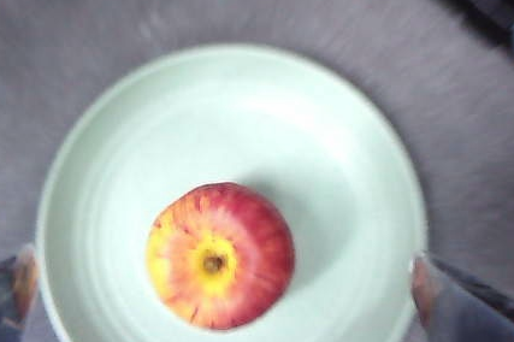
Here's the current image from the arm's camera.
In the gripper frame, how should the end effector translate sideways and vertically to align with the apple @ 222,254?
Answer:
Left 0.1 inches; down 2.0 inches.
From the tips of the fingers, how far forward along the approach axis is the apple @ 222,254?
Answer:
3.5 inches.
